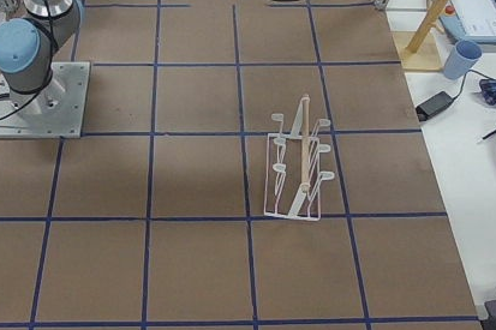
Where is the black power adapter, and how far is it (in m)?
(442, 100), 1.303 m
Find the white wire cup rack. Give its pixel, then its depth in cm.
(291, 178), 111.2 cm
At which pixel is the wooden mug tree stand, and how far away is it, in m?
(422, 47), 1.396 m
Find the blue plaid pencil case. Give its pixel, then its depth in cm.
(495, 91), 130.3 cm
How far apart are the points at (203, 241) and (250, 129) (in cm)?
33.8
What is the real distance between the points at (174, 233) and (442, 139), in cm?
81.1
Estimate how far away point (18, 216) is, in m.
1.064
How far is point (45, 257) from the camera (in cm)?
102.0
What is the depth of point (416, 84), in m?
1.351
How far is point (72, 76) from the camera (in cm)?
126.5
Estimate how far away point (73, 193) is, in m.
1.097
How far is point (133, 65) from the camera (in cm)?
129.9
